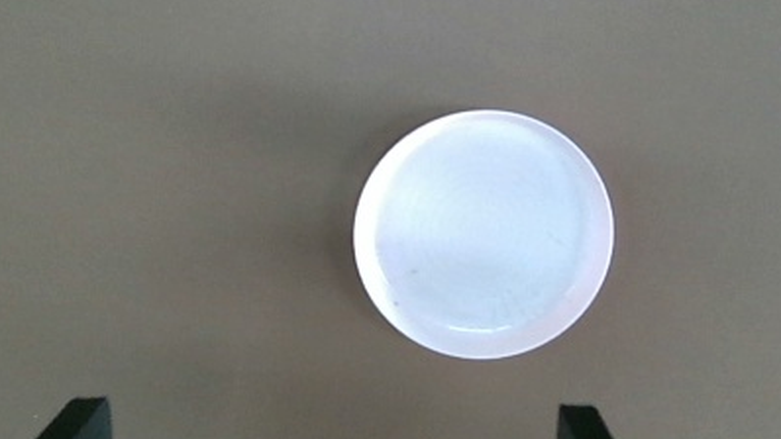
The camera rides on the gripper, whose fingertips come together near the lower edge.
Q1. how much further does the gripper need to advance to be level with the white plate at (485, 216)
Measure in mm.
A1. 387 mm

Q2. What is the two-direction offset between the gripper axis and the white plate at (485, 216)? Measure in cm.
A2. 8.3 cm right; 3.6 cm down

